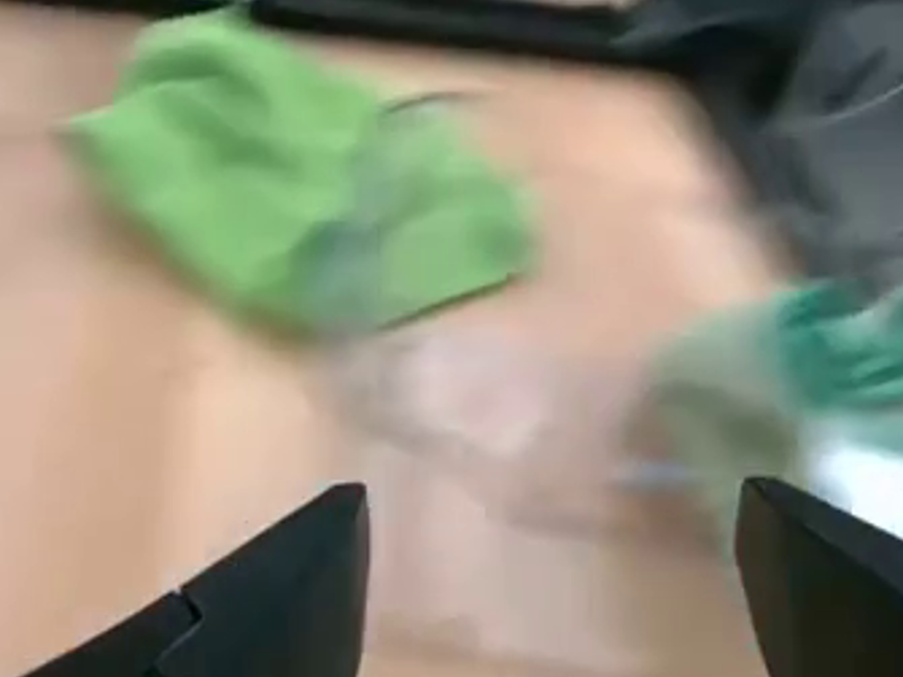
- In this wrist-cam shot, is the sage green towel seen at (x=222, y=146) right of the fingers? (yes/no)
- No
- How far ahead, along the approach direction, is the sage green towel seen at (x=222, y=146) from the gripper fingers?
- 0.315 meters more.
